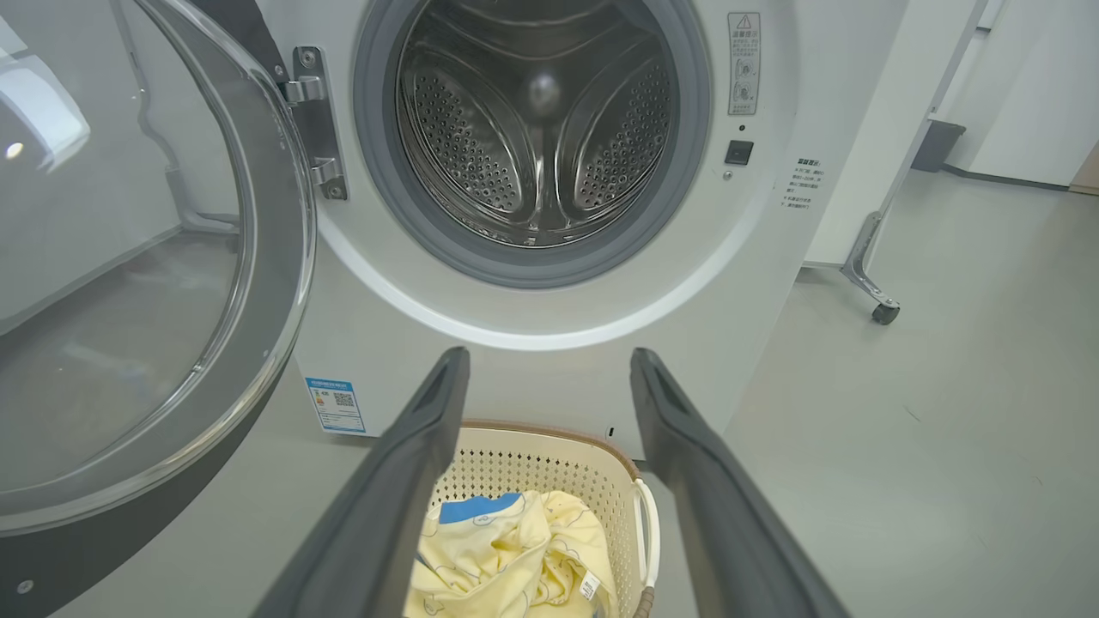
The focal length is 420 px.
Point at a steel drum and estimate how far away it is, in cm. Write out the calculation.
Location: (537, 120)
Edge pixels: (400, 120), (669, 127)
Apparent size = sqrt((669 - 400)^2 + (127 - 120)^2) = 269 px
True size ≈ 25.9 cm
Distance = focal length * true size / apparent size = 420 * 25.9 / 269 = 40.4 cm
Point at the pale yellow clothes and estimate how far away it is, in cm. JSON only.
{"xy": [506, 548], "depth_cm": 41.3}
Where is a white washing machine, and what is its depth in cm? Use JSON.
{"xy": [550, 361], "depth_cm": 52.5}
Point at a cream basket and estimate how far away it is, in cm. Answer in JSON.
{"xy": [531, 455], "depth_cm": 53.4}
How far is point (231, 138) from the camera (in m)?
0.279
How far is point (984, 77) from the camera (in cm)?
239.1
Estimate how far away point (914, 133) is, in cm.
97.3
